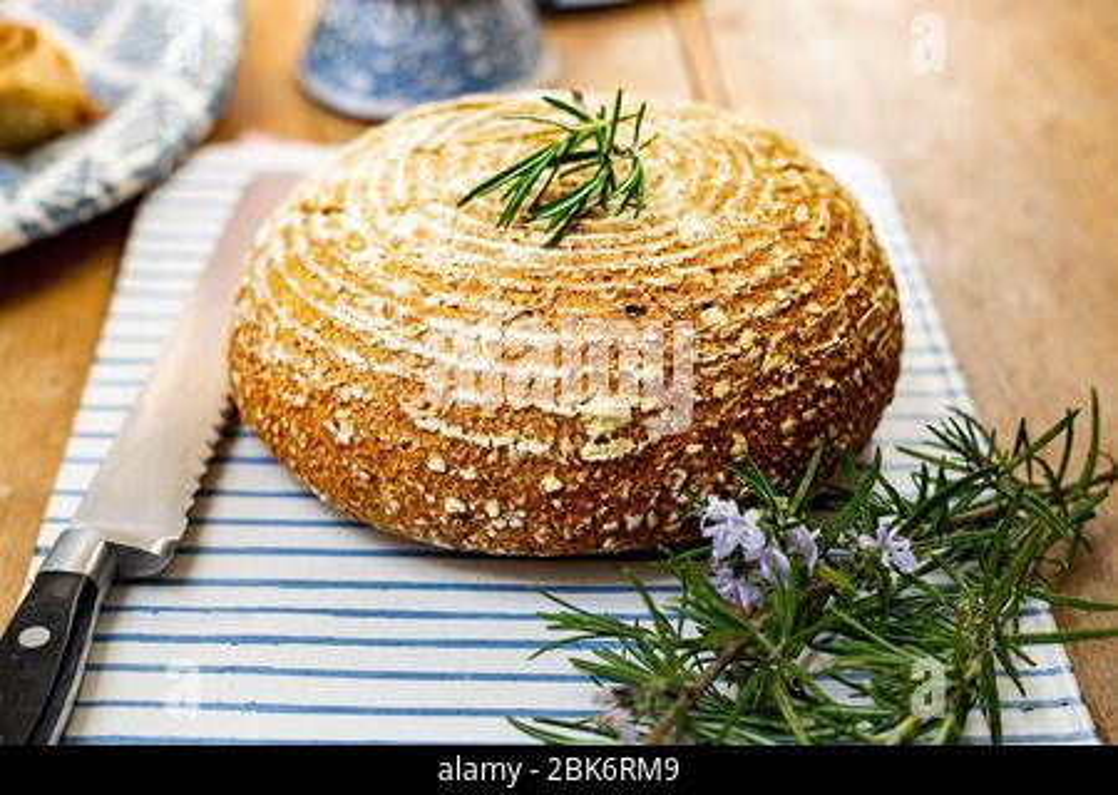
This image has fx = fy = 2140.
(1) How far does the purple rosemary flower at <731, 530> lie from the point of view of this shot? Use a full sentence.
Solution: The z-distance from the camera to the purple rosemary flower at <731, 530> is 23.7 in.
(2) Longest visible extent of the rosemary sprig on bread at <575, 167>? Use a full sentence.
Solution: The longest visible dimension of the rosemary sprig on bread at <575, 167> is 2.6 in.
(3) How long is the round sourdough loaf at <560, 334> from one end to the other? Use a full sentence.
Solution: The real-world length of the round sourdough loaf at <560, 334> comes to approximately 8.0 in.
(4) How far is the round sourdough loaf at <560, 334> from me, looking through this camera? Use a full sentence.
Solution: Seen from the camera, the round sourdough loaf at <560, 334> lies at a depth of 25.1 in.
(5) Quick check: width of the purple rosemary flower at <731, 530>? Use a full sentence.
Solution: The purple rosemary flower at <731, 530> has a width of 0.6 in.
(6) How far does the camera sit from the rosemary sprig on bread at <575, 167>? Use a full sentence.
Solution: The image puts the rosemary sprig on bread at <575, 167> at a depth of 26.8 in.
